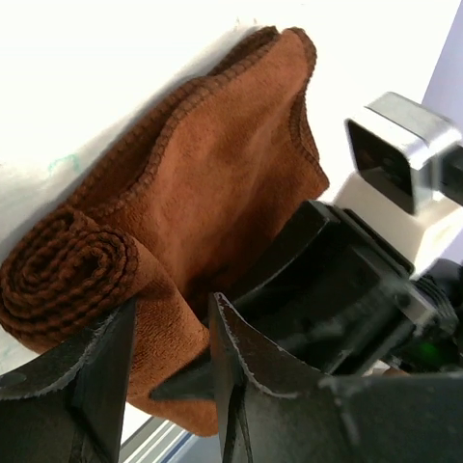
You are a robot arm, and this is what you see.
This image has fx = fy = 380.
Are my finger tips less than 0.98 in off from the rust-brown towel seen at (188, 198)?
No.
